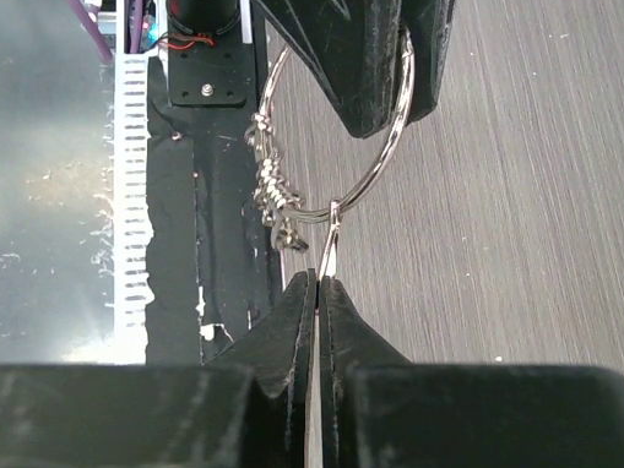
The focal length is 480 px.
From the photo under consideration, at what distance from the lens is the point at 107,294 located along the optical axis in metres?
0.40

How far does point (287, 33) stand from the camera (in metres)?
0.15

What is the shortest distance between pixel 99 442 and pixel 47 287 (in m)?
0.41

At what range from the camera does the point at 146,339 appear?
39.2 centimetres

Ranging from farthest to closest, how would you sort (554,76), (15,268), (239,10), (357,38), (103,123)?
(554,76) > (239,10) > (103,123) > (15,268) > (357,38)

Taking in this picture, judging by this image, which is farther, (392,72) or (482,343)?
(482,343)

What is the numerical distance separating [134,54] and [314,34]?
357 mm

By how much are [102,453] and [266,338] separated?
61mm

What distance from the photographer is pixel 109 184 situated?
41.6 centimetres

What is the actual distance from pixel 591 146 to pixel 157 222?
44.1cm

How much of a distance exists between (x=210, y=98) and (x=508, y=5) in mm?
347

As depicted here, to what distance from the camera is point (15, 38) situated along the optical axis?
17.16 inches

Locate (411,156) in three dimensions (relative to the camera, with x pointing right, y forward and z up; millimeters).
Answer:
(96, 462, 76)

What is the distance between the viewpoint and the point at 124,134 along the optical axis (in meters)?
0.43

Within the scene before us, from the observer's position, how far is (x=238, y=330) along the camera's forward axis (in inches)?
15.91

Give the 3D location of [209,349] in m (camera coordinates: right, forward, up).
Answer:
(-0.084, 0.396, -0.095)

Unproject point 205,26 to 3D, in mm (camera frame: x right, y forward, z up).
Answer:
(-96, 434, 188)

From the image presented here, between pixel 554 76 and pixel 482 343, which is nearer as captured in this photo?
pixel 482 343

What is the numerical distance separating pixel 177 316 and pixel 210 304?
2.8 cm

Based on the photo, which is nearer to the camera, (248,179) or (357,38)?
(357,38)

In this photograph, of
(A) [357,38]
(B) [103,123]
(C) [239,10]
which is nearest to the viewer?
(A) [357,38]

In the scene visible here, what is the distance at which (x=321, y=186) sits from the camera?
444mm

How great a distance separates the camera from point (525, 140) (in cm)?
48.3
